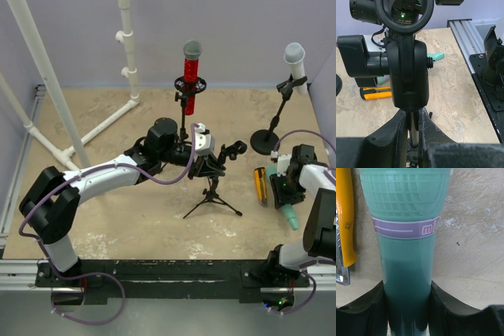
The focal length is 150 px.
- camera to the teal toy microphone at x=406, y=259 distance pls
Give it in millimeters. Answer in JSON.
- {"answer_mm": 88}
